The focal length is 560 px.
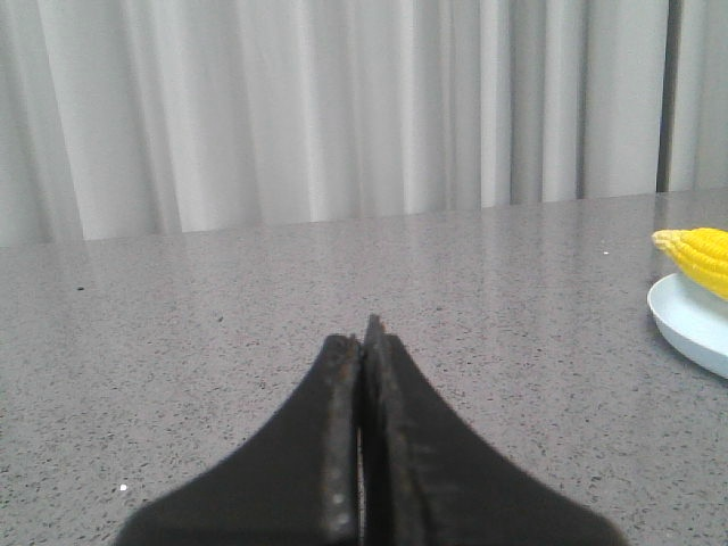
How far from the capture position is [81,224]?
74.2cm

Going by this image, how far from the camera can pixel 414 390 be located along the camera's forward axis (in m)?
0.09

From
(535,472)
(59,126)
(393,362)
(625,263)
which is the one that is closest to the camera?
(393,362)

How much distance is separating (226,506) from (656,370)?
330 mm

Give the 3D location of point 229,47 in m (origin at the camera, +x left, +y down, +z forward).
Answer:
(0.171, -0.253, 0.708)

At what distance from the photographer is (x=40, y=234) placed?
76.3 centimetres

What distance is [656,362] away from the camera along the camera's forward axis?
338mm

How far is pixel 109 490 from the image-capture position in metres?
0.26

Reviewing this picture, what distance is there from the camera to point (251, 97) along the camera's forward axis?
723 millimetres

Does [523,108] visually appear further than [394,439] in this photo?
Yes

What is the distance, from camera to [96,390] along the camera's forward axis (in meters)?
0.36

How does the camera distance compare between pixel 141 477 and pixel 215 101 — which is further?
pixel 215 101

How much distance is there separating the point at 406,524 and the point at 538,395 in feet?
0.88

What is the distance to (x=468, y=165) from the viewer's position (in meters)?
0.76

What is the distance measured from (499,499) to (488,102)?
72.4cm

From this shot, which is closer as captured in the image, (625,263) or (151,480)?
(151,480)

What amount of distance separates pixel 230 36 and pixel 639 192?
58.8cm

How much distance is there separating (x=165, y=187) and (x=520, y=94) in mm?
491

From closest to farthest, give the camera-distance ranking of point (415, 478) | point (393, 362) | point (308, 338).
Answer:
point (415, 478) → point (393, 362) → point (308, 338)

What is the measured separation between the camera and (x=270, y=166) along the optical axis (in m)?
0.75

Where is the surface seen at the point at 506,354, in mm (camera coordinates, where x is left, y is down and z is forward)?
(-91, 69, 361)

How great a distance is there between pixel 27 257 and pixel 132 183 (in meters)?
0.15

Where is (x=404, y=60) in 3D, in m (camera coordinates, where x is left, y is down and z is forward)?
(-0.050, -0.237, 0.711)
